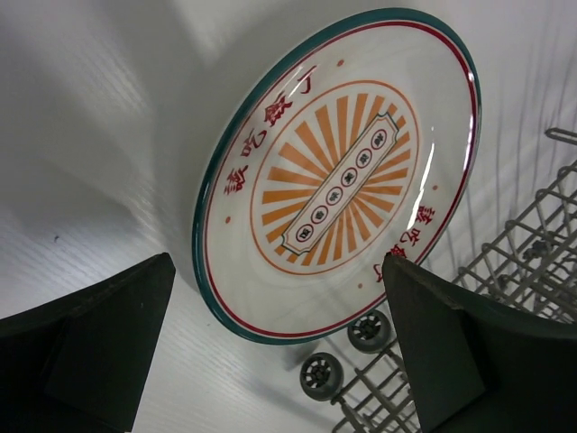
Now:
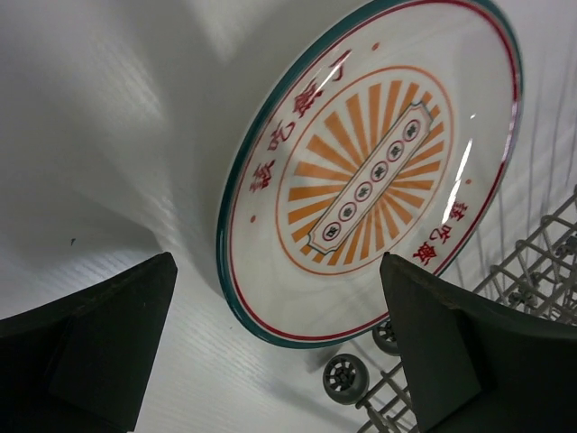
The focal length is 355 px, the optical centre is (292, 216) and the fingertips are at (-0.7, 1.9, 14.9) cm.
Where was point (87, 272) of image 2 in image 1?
[70, 269]
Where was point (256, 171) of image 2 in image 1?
[230, 175]
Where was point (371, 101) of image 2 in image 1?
[340, 112]
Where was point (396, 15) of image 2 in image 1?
[359, 35]
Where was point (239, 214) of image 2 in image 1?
[214, 215]
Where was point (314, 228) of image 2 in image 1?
[288, 229]
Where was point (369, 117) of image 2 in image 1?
[338, 127]
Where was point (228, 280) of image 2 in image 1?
[204, 276]
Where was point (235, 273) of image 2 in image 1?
[211, 271]
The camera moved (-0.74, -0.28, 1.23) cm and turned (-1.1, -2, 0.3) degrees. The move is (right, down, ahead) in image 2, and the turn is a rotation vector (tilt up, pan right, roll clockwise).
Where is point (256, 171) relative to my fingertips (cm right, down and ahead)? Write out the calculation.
In image 1: (230, 175)
Lens distortion: small
With the camera's turn undone = (230, 175) rotated by (1.1, 2, -0.3) degrees = (242, 169)
Shift in x = 242 − 256 = -14 px
Pixels from centre = 242 − 292 = -50 px
Depth = (focal length × move right − pixels from centre × move ahead) / shift = (355 × (-0.74) − (-50) × 1.23) / (-14) = (-262.7 − (-61.5)) / (-14) = -201.2 / (-14) = 14.4 cm
Right of the camera = (x − centre x) × depth / focal length = (256 − 292) × 14.4 / 355 = -1.5 cm
Down from the camera = (y − centre y) × depth / focal length = (171 − 216) × 14.4 / 355 = -1.8 cm
From the fingertips = (right, down, depth) − fingertips = (-1.5, -1.8, 14.4) − (-0.7, 1.9, 14.9) = (-0.8, -3.7, -0.5) cm
Would the fingertips close on that exact spot? no
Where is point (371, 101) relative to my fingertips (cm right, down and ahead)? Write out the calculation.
In image 1: (340, 112)
Lens distortion: small
With the camera's turn undone = (340, 112) rotated by (1.1, 2, -0.3) degrees = (352, 104)
Shift in x = 352 − 371 = -19 px
Pixels from centre = 352 − 292 = 60 px
Depth = (focal length × move right − pixels from centre × move ahead) / shift = (355 × (-0.74) − 60 × 1.23) / (-19) = (-262.7 − 73.8) / (-19) = -336.5 / (-19) = 17.7 cm
Right of the camera = (x − centre x) × depth / focal length = (371 − 292) × 17.7 / 355 = 3.9 cm
Down from the camera = (y − centre y) × depth / focal length = (101 − 216) × 17.7 / 355 = -5.7 cm
From the fingertips = (right, down, depth) − fingertips = (3.9, -5.7, 17.7) − (-0.7, 1.9, 14.9) = (4.6, -7.6, 2.8) cm
Would the fingertips close on that exact spot? no
